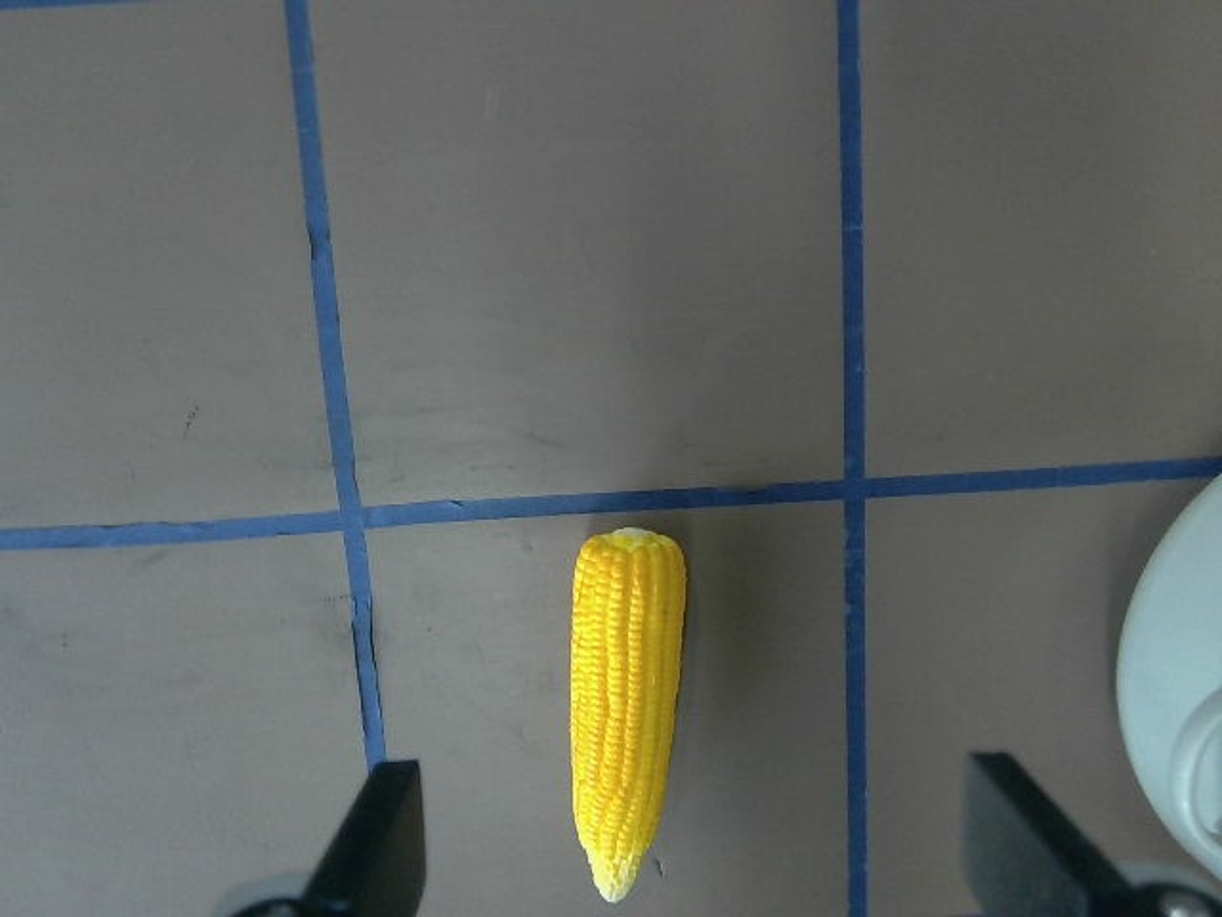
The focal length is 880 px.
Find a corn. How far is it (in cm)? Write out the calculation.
Location: (631, 581)
Edge pixels: (571, 713), (673, 717)
Size in pixels = sqrt((673 - 571)^2 + (717 - 713)^2) = 102 px
True size ≈ 4.7 cm
Depth = focal length * true size / size in pixels = 880 * 4.7 / 102 = 40.5 cm
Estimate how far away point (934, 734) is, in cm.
44.8
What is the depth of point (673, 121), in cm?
39.4
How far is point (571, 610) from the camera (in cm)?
43.6
